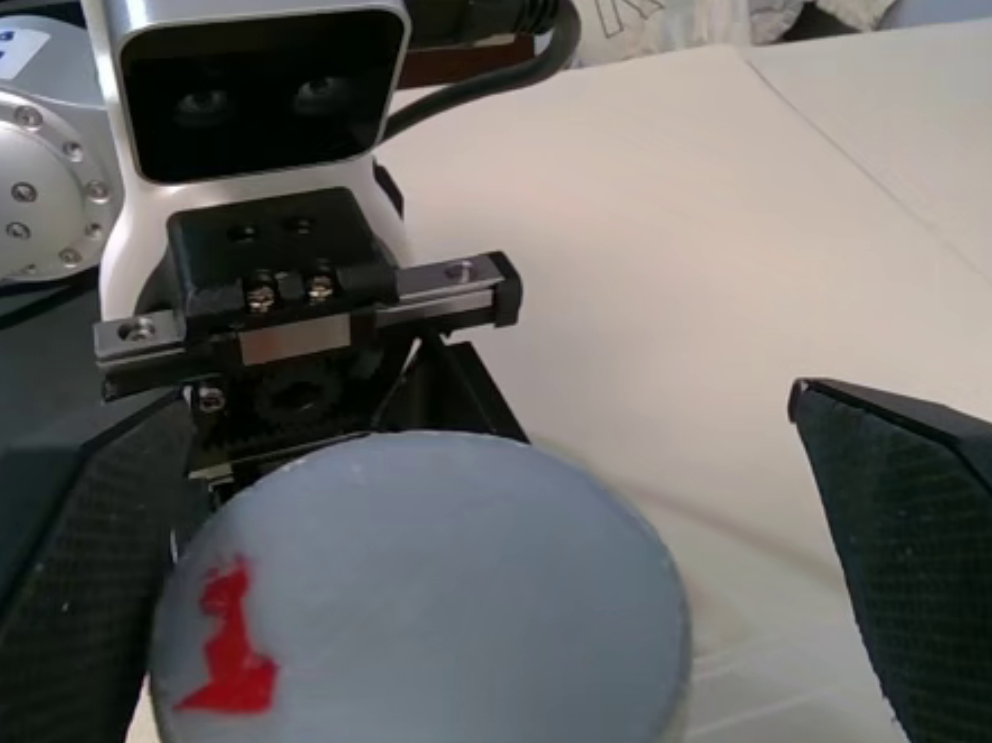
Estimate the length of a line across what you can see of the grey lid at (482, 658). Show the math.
Physical span ≈ 4.4 cm
Edges: (153, 658), (690, 658)
Span in pixels = 690 - 153 = 537 px
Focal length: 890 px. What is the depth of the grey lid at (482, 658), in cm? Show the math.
Distance from the camera = focal length * physical span / span in pixels = 890 * 4.4 / 537 = 7.3 cm
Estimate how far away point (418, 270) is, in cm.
15.8
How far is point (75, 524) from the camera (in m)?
0.068
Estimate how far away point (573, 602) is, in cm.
7.5
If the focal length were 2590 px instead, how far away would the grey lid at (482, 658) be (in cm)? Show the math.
Distance from the camera = focal length * physical span / span in pixels = 2590 * 4.4 / 537 = 21.2 cm
